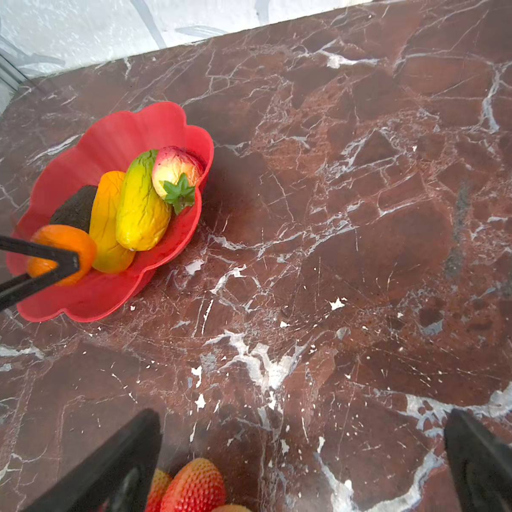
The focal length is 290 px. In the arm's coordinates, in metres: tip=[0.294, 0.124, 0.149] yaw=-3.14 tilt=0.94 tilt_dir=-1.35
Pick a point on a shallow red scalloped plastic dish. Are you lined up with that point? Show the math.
Shallow red scalloped plastic dish: at (123, 134)
Spot straight below the gripper: (350, 411)
Error right in the picture ≈ -0.246 m
Error up in the picture ≈ 0.286 m
Picture right, in the arm's axes = (cos(yaw), sin(yaw)) = (cos(-3.14), sin(-3.14)) = (-1.000, -0.002)
Picture up, in the arm's axes = (-sin(yaw), cos(yaw)) = (0.002, -1.000)
Move = error right · picture right + error up · picture up = -0.246 · (-1.000, -0.002) + 0.286 · (0.002, -1.000) = (0.247, -0.286) m
New position = tip + move = (0.294, 0.124) + (0.247, -0.286) = (0.541, -0.162) m
Distance to move = √(0.247² + (-0.286)²) = 0.378 m
Lined up (within 0.02 m)? 0.378 ≥ 0.02, so no
